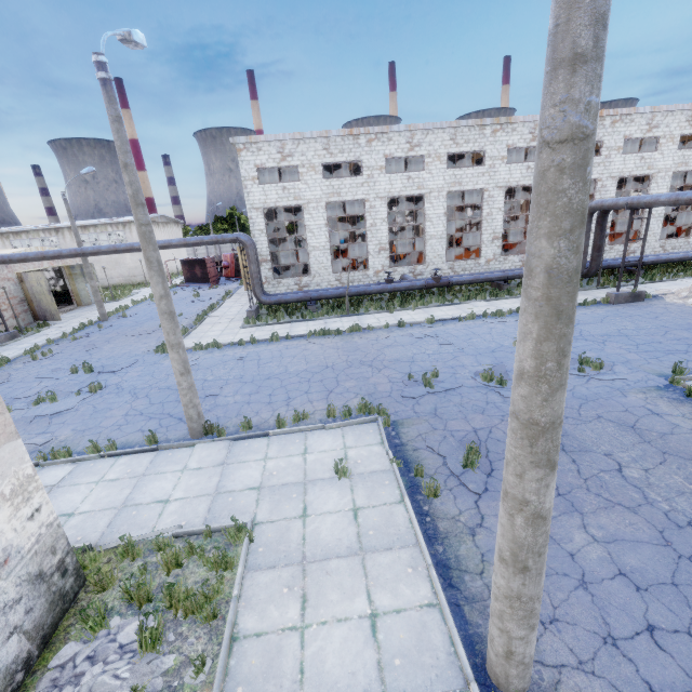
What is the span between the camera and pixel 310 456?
8.57 meters

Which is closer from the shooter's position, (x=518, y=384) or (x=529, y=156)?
(x=518, y=384)

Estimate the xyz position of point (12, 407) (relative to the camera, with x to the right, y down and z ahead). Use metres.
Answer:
(-12.37, 2.27, 12.84)

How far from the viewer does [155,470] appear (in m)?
8.58

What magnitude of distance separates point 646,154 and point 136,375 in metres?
37.1

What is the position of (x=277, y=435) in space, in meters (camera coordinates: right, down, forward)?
(-1.91, 2.48, 9.60)

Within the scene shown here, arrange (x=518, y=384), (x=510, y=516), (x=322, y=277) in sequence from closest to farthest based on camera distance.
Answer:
1. (x=518, y=384)
2. (x=510, y=516)
3. (x=322, y=277)

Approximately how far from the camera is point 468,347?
14.6 m

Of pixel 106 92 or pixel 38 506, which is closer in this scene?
pixel 38 506

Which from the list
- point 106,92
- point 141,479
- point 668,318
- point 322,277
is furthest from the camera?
point 322,277

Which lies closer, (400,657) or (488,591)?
(400,657)

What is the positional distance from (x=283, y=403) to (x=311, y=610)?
666 cm

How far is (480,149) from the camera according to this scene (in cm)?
2489

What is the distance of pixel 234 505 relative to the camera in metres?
7.26

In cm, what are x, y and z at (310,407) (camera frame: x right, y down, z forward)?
(-111, 193, 1093)

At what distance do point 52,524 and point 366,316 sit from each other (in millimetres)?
17150

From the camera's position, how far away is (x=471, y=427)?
914cm

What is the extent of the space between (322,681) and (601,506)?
18.4 feet

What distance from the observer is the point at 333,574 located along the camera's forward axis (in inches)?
222

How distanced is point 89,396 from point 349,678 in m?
13.3

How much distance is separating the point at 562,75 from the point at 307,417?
9185mm

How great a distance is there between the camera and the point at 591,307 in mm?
18453

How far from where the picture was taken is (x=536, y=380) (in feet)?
9.12
